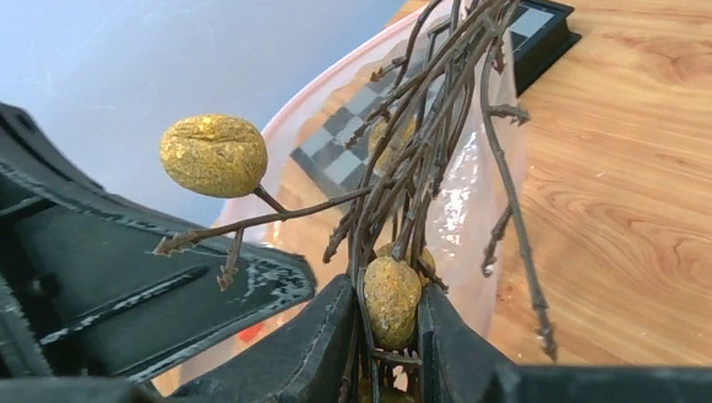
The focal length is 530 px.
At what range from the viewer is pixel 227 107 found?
2.394ft

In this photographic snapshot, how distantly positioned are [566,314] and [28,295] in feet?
1.130

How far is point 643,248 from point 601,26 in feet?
0.925

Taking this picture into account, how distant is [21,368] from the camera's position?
15.0 centimetres

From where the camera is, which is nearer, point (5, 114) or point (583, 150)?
point (5, 114)

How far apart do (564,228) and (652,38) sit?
22.9 centimetres

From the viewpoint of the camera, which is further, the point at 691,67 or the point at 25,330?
the point at 691,67

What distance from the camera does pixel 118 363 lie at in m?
0.168

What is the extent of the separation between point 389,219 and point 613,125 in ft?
1.321

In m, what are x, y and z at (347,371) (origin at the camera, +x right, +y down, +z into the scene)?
(-0.002, 0.038, 0.117)

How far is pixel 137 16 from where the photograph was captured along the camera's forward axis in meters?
0.638

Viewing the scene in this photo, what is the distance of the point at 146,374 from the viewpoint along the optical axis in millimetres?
164

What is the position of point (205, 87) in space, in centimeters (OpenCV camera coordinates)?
(-19.1, -14.6, 70.5)

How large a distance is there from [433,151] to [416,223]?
19mm

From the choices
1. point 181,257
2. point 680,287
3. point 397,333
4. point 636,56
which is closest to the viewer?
point 397,333

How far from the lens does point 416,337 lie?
12.0cm

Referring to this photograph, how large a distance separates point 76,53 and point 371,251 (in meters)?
0.594

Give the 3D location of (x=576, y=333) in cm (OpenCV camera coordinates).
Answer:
(16.3, 9.8, 36.9)

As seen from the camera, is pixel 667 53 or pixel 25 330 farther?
pixel 667 53

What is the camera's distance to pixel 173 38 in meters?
0.667

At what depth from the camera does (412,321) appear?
120 mm

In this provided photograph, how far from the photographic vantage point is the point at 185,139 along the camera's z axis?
0.386 feet

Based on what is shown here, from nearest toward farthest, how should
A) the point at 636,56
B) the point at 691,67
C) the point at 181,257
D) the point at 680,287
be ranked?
the point at 181,257, the point at 680,287, the point at 691,67, the point at 636,56
